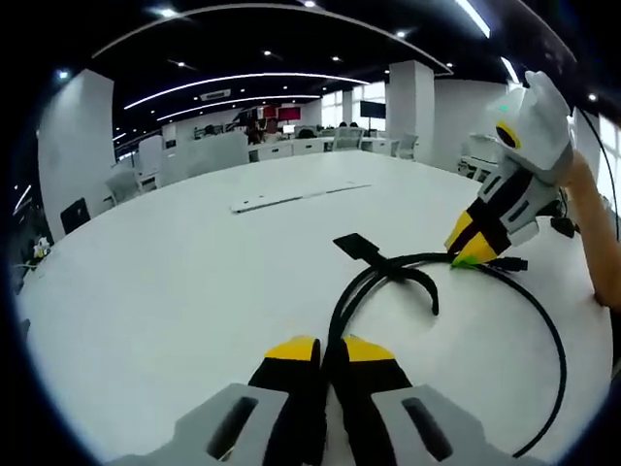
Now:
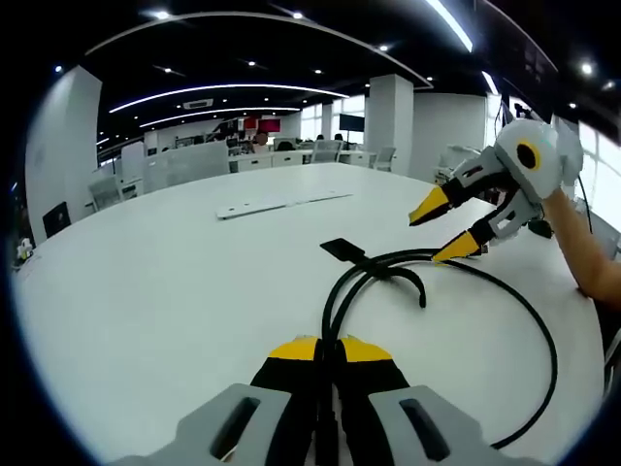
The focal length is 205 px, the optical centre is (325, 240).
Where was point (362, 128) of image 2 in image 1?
[383, 115]
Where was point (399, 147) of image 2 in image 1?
[421, 134]
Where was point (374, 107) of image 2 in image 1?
[394, 93]
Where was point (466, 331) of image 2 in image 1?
[476, 342]
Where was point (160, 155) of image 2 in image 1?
[179, 147]
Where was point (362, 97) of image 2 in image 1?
[382, 84]
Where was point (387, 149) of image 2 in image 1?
[409, 137]
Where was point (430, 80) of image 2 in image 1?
[450, 66]
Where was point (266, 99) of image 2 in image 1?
[285, 87]
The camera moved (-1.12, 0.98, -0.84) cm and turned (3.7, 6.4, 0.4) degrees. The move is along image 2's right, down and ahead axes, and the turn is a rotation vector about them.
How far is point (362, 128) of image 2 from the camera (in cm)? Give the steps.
In image 1: (383, 115)
Lens distortion: too large to triangulate
Estimated depth ≈ 377.4 cm
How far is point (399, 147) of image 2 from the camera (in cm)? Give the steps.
In image 1: (421, 134)
Lens distortion: too large to triangulate
Estimated depth ≈ 367.5 cm
